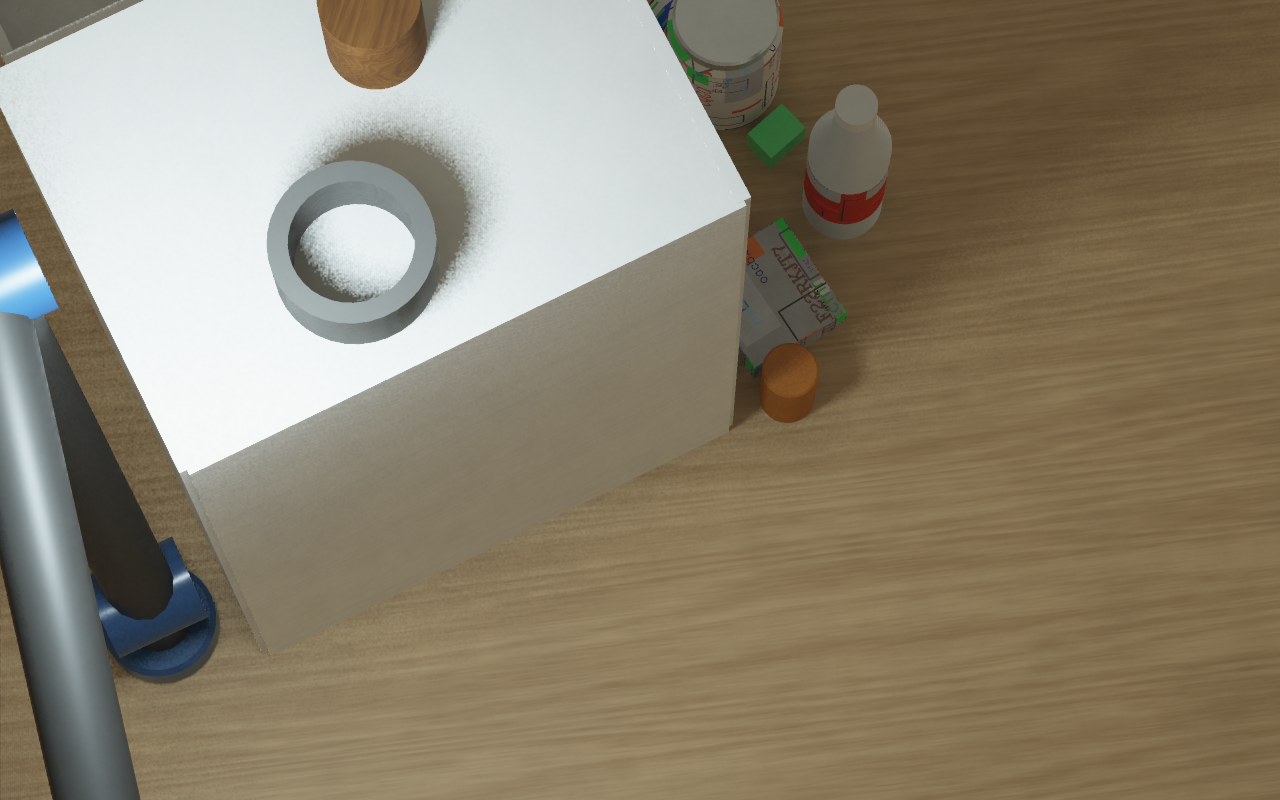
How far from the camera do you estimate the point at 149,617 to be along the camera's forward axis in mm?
2993

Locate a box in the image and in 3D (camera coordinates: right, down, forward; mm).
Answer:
(782, 297), at (105, -76, 3164)

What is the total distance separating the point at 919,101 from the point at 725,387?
1.089 feet

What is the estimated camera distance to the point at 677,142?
2620 millimetres

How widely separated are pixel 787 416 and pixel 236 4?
0.672 m

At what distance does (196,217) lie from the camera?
102.68 inches

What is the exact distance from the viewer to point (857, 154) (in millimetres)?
3042

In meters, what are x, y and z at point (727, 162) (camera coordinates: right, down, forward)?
(0.054, -0.145, 2.616)

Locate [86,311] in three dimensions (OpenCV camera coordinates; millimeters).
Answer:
(-413, -66, 3192)

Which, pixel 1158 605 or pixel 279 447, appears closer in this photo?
pixel 279 447

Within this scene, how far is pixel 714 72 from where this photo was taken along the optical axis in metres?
3.101

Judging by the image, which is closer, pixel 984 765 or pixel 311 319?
pixel 311 319

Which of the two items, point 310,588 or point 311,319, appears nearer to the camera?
point 311,319

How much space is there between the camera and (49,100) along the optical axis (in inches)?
103.42

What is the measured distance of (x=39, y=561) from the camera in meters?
2.449

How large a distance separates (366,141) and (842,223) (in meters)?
0.631

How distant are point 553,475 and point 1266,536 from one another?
21.20 inches

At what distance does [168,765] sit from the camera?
3108 millimetres
